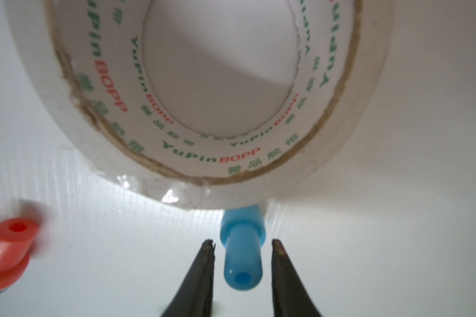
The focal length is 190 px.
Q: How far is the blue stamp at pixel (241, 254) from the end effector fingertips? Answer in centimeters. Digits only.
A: 1.6
